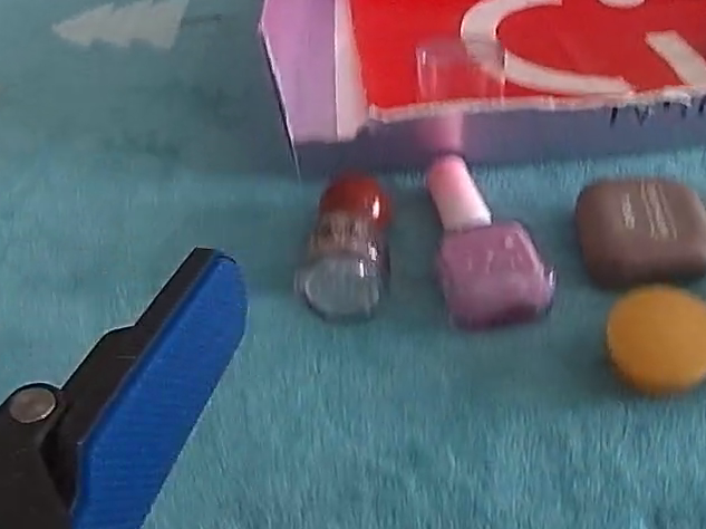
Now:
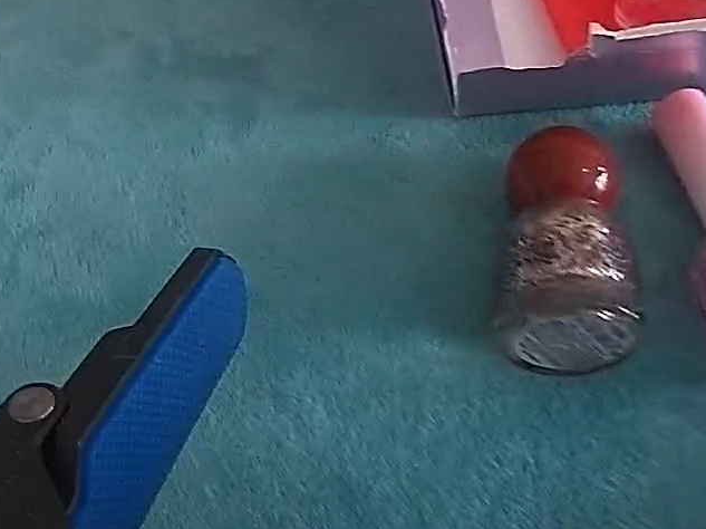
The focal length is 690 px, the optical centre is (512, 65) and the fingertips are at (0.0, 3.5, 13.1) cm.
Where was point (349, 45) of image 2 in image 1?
[243, 136]
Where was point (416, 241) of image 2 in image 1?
[264, 246]
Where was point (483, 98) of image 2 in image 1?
[315, 164]
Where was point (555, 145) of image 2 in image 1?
[347, 183]
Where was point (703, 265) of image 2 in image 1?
[440, 261]
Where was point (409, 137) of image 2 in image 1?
[272, 190]
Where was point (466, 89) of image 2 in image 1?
[302, 157]
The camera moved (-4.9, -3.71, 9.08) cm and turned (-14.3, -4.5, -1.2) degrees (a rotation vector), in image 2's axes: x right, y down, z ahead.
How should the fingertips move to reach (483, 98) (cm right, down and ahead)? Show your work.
Same point in image 1: (315, 164)
Lens distortion: too large to triangulate
Depth ~ 17.5 cm
Right of the camera = (x - centre x) * depth / focal length = (483 - 512) * 17.5 / 690 = -0.7 cm
Down from the camera = (y - centre y) * depth / focal length = (98 - 65) * 17.5 / 690 = 0.8 cm
From the fingertips = (right, down, depth) - fingertips = (-0.7, 0.8, 17.5) - (0.0, 3.5, 13.1) = (-0.7, -2.7, 4.4) cm
Between the fingers? no
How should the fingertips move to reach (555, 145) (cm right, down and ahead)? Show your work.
Same point in image 1: (347, 183)
Lens distortion: small
Corrected for the turn = (347, 183) rotated by (14.3, 4.5, 1.2) degrees = (404, 6)
Parallax in x = 404 - 555 = -151 px
Pixels from centre = 404 - 512 = -108 px
Depth = (focal length * move right - pixels from centre * move ahead) / parallax = (690 * (-4.9) - (-108) * 9.08) / (-151) = (-3381 - (-980.64)) / (-151) = -2400.36 / (-151) = 15.9 cm
Right of the camera = (x - centre x) * depth / focal length = (555 - 512) * 15.9 / 690 = 1.0 cm
Down from the camera = (y - centre y) * depth / focal length = (145 - 65) * 15.9 / 690 = 1.8 cm
From the fingertips = (right, down, depth) - fingertips = (1.0, 1.8, 15.9) - (0.0, 3.5, 13.1) = (1.0, -1.7, 2.8) cm
Between the fingers? no
